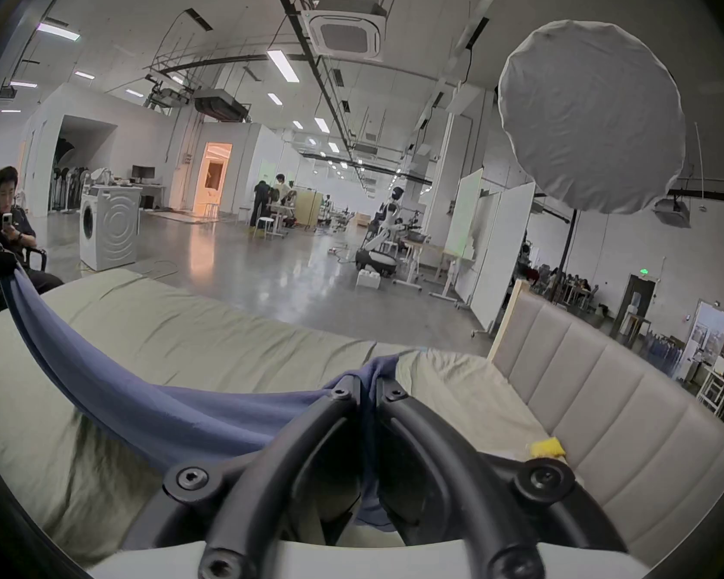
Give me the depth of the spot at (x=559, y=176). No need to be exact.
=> About 72 centimeters.
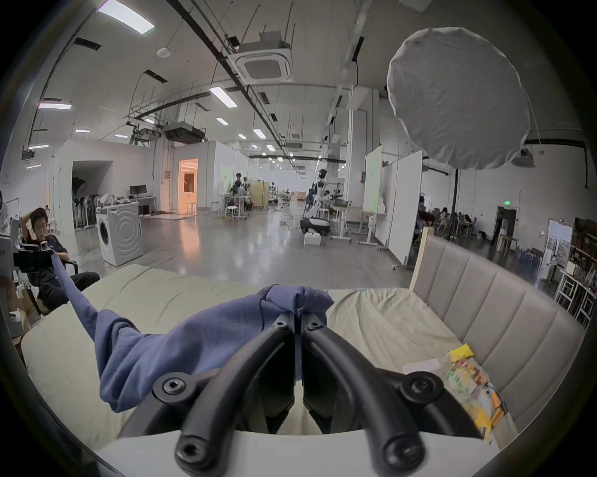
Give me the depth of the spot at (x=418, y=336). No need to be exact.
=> About 53 centimeters.
